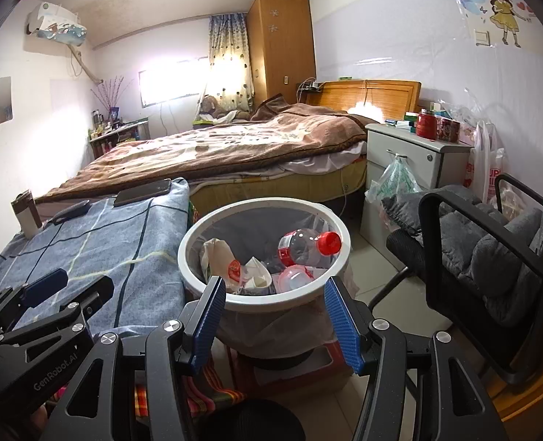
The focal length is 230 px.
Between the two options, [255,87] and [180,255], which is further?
[255,87]

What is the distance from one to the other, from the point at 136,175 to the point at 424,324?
1.282 metres

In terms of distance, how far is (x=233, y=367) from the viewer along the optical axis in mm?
379

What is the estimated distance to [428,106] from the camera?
0.899 m

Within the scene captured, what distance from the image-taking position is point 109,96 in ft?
6.721

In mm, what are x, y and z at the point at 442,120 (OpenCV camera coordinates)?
(609, -362, 572)

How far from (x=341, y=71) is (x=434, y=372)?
2.108 metres

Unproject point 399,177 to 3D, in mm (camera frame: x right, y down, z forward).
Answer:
(457, -157, 705)

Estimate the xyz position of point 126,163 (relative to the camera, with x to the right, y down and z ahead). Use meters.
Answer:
(-0.905, -0.364, 1.165)

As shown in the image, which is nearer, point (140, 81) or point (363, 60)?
point (363, 60)

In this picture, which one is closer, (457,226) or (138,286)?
(138,286)

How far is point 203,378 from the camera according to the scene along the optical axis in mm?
234

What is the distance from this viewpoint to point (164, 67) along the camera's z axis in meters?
2.158

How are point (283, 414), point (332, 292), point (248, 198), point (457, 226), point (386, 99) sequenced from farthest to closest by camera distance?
point (386, 99) > point (248, 198) > point (457, 226) > point (283, 414) > point (332, 292)

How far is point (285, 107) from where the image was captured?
1964 millimetres

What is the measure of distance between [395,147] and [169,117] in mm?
2746

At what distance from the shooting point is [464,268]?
0.292 metres

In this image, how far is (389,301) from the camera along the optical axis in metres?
0.744

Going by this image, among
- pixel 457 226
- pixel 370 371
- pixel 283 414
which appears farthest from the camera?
pixel 457 226

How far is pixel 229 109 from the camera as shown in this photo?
260.0cm

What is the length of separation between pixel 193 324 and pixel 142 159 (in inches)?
54.01

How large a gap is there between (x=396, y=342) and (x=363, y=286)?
0.865 m

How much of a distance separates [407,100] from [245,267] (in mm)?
1211
